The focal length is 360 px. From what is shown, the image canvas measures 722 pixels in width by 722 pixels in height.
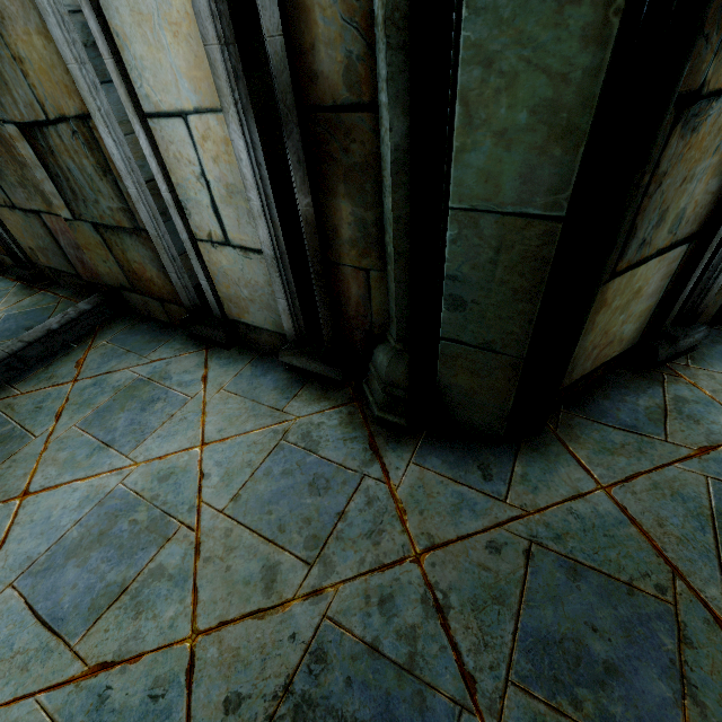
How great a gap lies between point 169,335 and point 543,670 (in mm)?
3063

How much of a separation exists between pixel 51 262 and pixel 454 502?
4.23 m

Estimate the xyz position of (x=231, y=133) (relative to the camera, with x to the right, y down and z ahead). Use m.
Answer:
(-0.56, -0.99, 1.58)

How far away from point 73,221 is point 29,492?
2.03 m

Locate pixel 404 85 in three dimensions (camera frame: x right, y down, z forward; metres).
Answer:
(0.13, -0.85, 1.12)

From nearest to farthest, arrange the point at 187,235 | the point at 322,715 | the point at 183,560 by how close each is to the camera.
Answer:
the point at 322,715 < the point at 183,560 < the point at 187,235

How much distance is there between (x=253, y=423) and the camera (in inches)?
85.9

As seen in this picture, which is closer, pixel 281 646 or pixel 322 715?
pixel 322 715

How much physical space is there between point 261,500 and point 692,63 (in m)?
2.25

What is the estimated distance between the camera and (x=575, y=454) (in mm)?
1840

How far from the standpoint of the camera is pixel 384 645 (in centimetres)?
133

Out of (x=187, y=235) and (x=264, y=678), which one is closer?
(x=264, y=678)

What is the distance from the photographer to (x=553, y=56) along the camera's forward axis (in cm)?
91

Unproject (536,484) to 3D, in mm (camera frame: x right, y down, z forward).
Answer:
(845, 595, 1738)

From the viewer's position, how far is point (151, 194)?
2.18 m

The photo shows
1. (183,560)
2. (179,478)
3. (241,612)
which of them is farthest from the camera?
(179,478)

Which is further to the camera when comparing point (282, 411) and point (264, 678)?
point (282, 411)

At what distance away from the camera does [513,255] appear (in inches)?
49.5

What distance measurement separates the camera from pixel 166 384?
99.1 inches

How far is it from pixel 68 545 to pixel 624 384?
3087 millimetres

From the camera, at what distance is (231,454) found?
2.03 meters

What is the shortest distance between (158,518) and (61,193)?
2476mm

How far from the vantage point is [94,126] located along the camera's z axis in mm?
2031
